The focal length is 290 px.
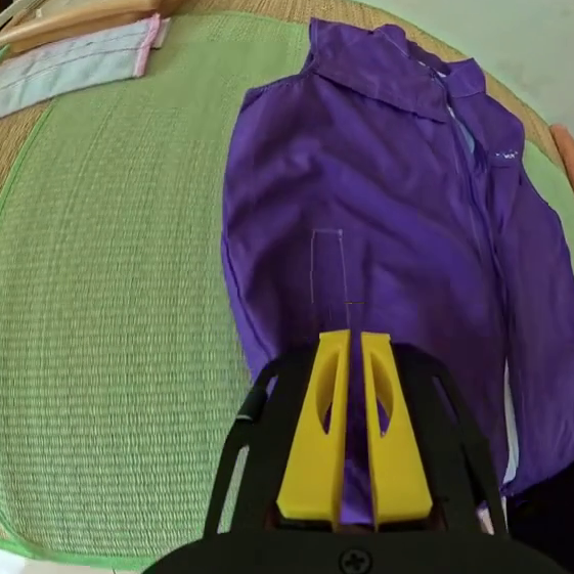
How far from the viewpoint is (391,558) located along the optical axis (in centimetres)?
3.5

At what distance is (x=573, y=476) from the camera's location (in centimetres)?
30.5

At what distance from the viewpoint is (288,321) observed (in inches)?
11.62

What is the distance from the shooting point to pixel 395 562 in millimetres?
34

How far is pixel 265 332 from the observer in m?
0.281

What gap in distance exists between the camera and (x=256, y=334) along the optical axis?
0.922 feet

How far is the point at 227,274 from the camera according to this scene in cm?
30.6
